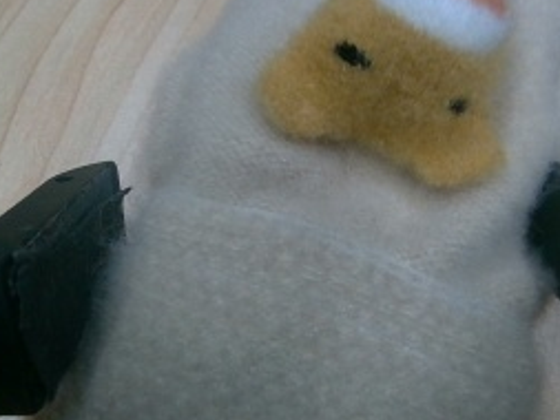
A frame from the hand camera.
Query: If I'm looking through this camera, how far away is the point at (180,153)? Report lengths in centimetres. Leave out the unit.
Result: 7.8
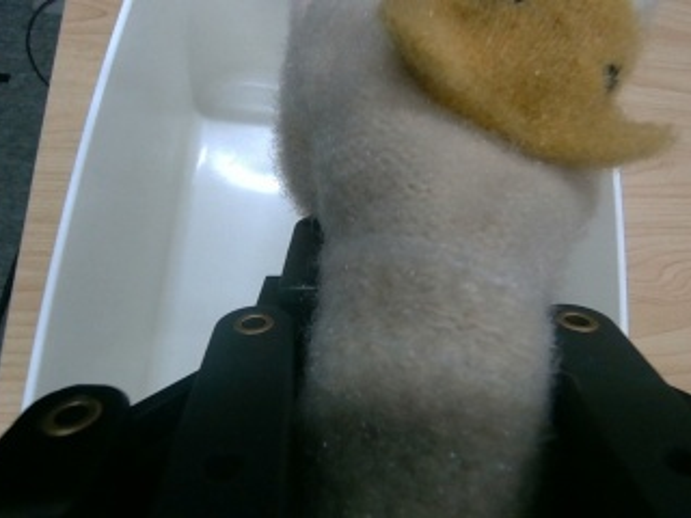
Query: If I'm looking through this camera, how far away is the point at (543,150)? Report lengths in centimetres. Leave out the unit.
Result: 7.6
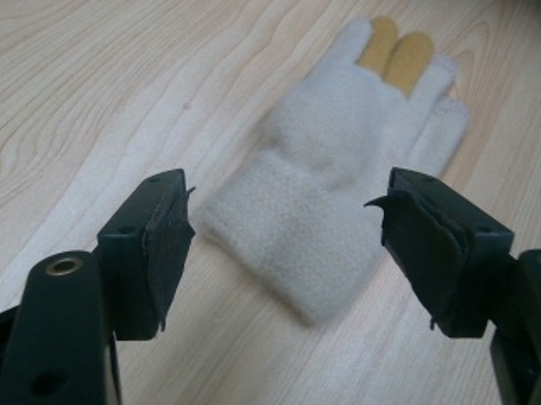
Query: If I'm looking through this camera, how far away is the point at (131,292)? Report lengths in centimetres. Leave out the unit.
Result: 7.4
